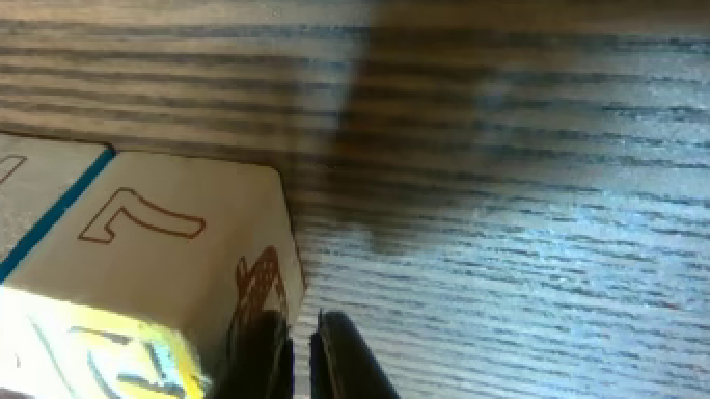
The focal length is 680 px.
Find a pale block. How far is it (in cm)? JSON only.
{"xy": [162, 260], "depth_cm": 8.6}
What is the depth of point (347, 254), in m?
0.105
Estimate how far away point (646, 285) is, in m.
0.089
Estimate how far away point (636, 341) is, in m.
0.095
